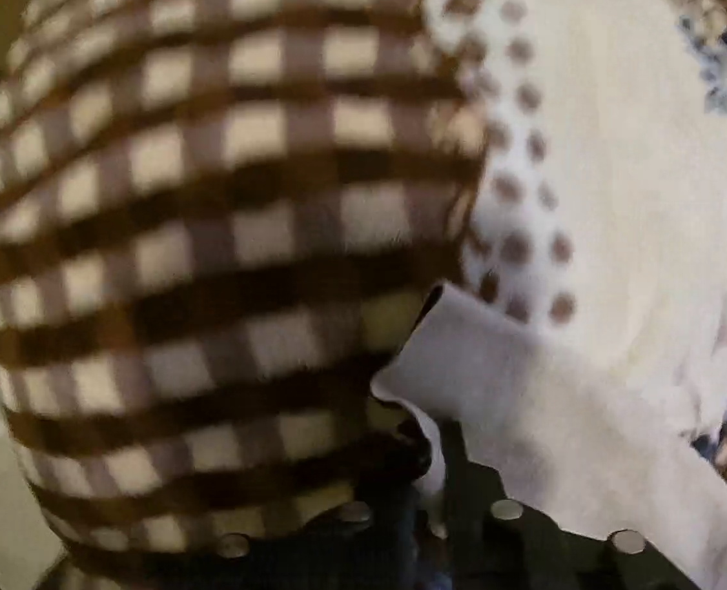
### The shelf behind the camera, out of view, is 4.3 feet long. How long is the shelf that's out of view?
4.3 feet

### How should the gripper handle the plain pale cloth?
Pinch a raised edge and lift gently.

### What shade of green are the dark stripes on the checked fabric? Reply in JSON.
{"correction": "The dark stripes on the checked fabric are not green", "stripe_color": "dark brown"}

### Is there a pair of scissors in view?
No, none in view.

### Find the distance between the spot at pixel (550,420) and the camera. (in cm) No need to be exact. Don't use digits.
twelve centimetres

